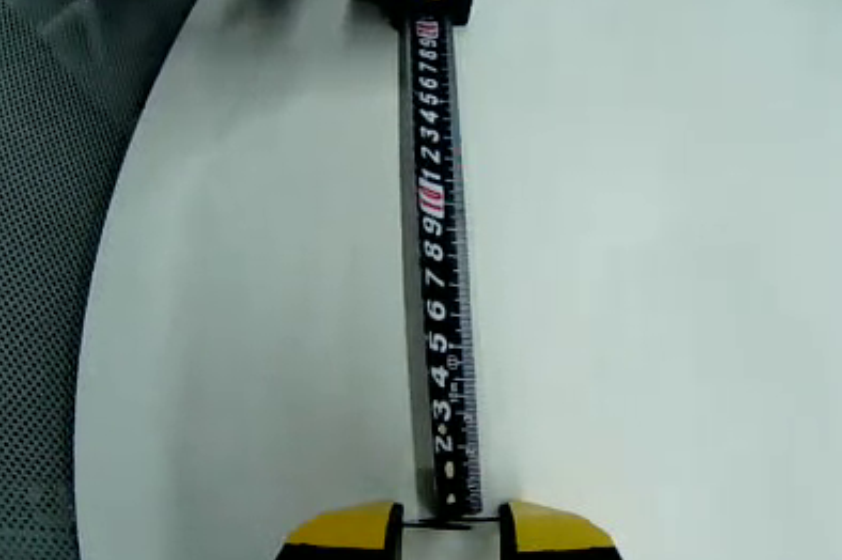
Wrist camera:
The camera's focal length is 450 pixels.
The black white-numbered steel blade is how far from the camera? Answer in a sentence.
From where the picture was taken, the black white-numbered steel blade is about 7 inches away.
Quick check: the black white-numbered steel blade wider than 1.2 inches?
no
